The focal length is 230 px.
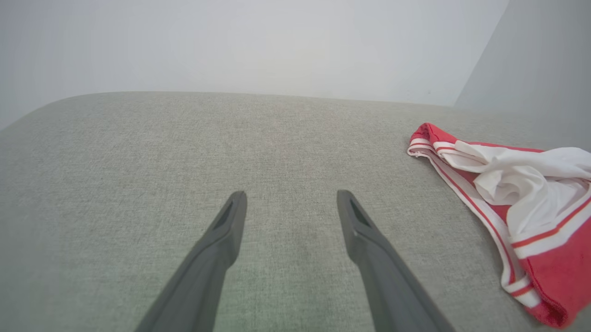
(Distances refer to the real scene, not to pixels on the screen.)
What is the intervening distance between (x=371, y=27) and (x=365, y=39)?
0.03 m

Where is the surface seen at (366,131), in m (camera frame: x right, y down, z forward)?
(0.084, -0.035, 0.272)

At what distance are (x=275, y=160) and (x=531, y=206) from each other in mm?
205

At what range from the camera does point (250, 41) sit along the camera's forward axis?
19.36 inches

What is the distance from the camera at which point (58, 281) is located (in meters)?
0.13

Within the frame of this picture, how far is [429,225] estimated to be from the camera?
6.96 inches

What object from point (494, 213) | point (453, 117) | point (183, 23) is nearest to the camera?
point (494, 213)

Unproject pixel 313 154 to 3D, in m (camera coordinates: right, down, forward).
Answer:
(0.018, -0.006, 0.233)

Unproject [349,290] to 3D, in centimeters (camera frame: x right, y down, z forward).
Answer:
(3.3, 8.3, 14.0)

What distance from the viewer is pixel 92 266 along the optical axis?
0.14 m

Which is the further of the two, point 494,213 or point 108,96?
point 108,96

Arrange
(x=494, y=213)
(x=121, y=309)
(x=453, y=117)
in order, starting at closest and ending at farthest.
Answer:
(x=121, y=309), (x=494, y=213), (x=453, y=117)

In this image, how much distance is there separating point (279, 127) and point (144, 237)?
6.74 inches

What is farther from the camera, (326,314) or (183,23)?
(183,23)

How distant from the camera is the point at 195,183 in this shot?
19.7 centimetres

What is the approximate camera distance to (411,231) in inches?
6.76

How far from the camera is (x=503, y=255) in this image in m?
0.16

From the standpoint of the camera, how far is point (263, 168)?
0.21 m

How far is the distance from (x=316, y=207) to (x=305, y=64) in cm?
44.4

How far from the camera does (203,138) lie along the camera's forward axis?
0.811ft

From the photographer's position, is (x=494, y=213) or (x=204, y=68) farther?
(x=204, y=68)

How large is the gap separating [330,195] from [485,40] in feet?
2.21

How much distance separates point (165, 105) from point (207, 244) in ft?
0.99
